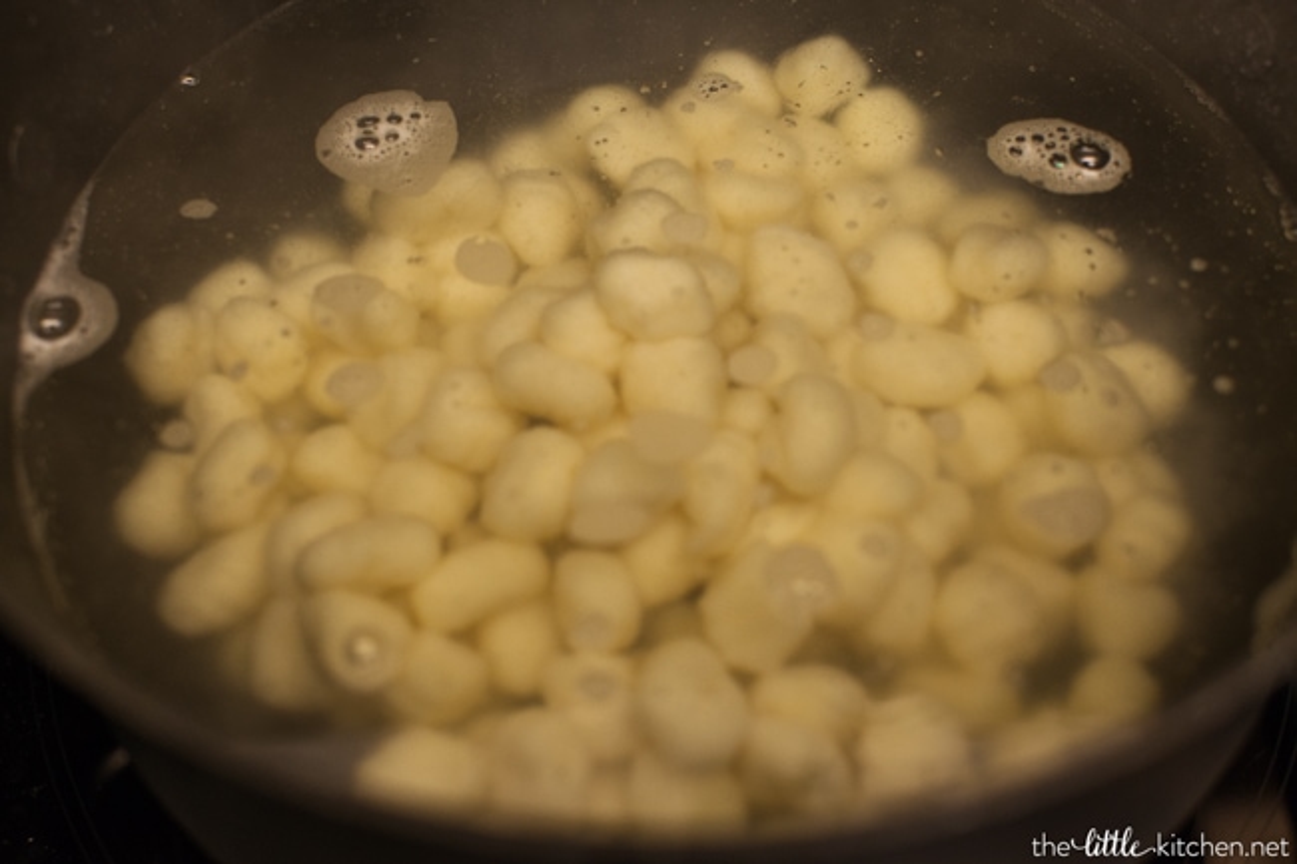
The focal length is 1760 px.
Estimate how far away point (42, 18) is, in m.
0.368
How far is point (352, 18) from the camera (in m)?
0.414
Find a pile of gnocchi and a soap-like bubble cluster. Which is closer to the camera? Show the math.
Pile of gnocchi: at (675, 467), depth ≈ 31.6 cm
Soap-like bubble cluster: at (390, 142), depth ≈ 38.7 cm
Comparison: 31.6 < 38.7
Closer to the camera: pile of gnocchi
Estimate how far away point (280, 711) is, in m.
0.299
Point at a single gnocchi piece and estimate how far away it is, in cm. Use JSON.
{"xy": [370, 555], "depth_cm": 30.2}
